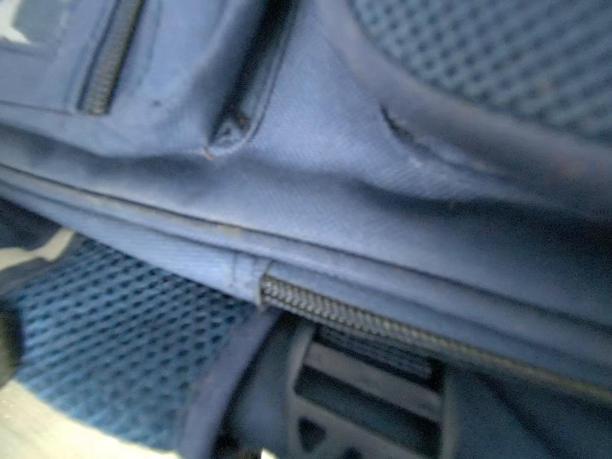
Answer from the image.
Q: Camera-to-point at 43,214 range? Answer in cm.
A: 7.6 cm
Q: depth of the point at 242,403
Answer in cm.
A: 6.4 cm
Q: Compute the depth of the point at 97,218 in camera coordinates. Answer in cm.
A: 7.0 cm
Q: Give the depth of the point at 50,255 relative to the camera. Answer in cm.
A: 7.3 cm
